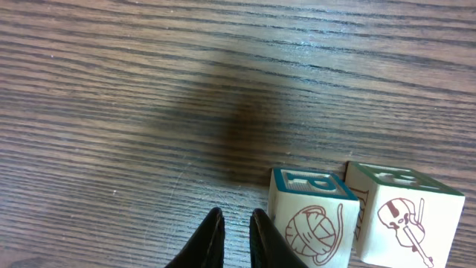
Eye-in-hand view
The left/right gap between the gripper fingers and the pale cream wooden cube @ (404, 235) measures 6 centimetres right.
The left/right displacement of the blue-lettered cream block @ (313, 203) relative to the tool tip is 3 centimetres right.
